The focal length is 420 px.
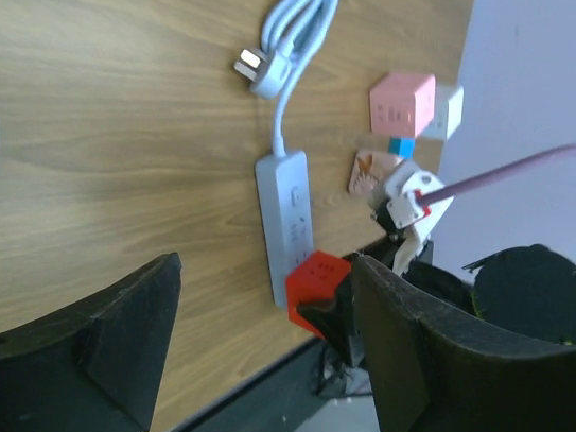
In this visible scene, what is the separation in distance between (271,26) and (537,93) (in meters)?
0.601

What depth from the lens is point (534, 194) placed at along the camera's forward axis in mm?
749

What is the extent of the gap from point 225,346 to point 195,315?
0.064 meters

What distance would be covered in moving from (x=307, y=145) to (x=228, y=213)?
121 millimetres

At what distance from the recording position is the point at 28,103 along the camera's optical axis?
20.7 centimetres

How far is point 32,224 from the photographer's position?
224 mm

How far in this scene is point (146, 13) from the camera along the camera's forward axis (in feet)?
0.810

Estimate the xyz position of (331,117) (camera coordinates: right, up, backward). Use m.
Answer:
(0.047, 0.106, -0.448)

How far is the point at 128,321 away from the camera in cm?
10.0

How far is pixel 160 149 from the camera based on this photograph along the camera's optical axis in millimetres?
280

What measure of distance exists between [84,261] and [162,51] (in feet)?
0.463

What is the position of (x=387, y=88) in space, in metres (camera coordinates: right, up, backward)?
(0.117, 0.150, -0.490)

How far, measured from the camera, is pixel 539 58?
0.714 meters

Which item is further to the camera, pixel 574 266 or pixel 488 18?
pixel 488 18

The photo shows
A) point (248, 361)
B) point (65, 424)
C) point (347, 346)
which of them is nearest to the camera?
point (65, 424)

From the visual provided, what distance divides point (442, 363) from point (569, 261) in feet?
0.627

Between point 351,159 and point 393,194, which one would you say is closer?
point 393,194

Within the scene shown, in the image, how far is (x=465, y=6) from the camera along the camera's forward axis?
705 mm

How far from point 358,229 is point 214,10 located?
364 millimetres

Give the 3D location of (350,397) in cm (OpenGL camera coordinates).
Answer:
(10.7, -31.0, -70.8)

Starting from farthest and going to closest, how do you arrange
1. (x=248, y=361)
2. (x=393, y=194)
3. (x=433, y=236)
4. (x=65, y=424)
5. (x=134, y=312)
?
(x=433, y=236), (x=248, y=361), (x=393, y=194), (x=134, y=312), (x=65, y=424)

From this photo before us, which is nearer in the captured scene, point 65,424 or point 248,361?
point 65,424

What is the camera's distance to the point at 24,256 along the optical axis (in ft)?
0.735
